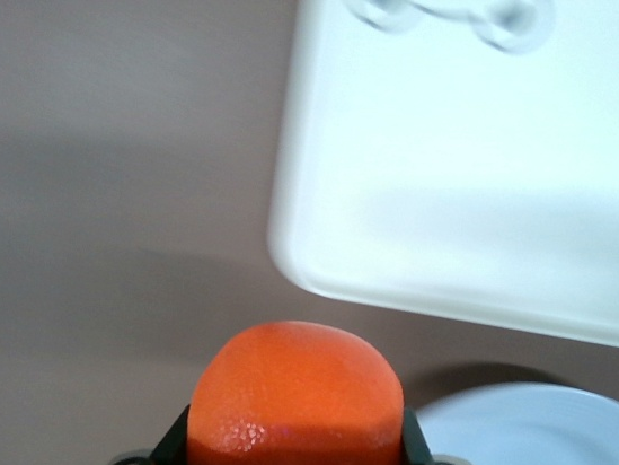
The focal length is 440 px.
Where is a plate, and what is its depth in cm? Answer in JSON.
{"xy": [577, 439], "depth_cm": 28.4}
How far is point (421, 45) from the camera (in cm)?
23.7
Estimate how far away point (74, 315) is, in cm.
29.4
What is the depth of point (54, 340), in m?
0.300
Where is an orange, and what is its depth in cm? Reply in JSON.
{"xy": [297, 411], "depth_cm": 11.8}
